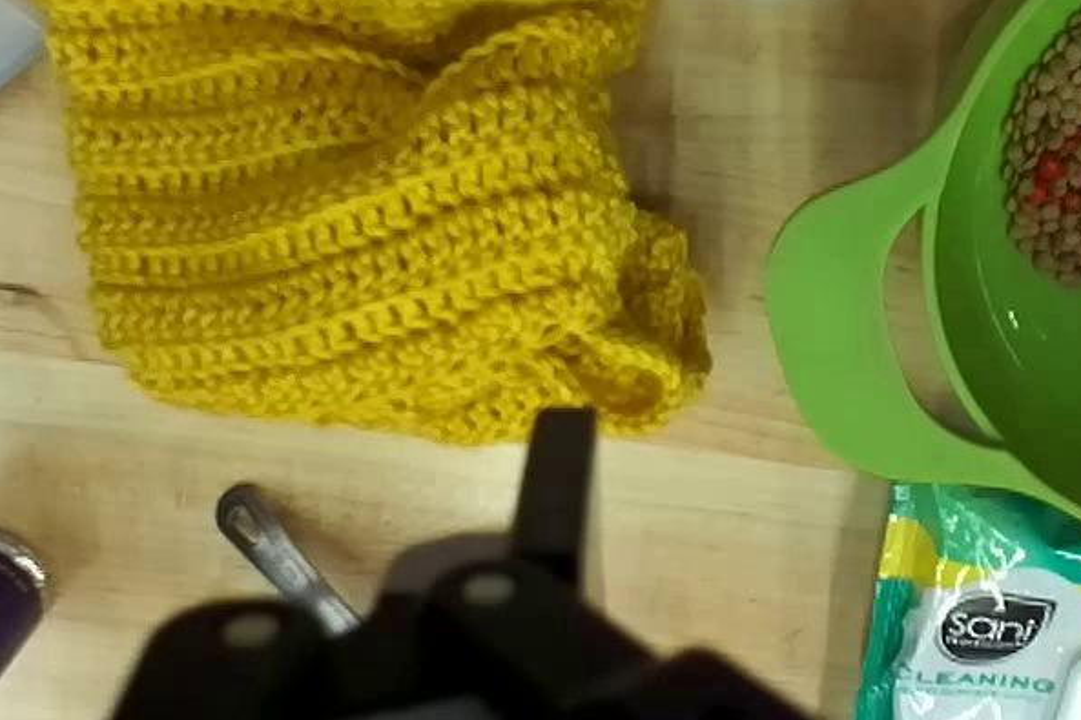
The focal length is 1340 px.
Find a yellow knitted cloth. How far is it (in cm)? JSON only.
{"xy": [383, 265], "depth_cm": 34.1}
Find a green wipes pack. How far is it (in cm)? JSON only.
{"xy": [1070, 642], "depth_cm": 42.6}
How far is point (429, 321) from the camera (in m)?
0.349
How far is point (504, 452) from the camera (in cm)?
44.9
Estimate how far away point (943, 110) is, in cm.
32.5
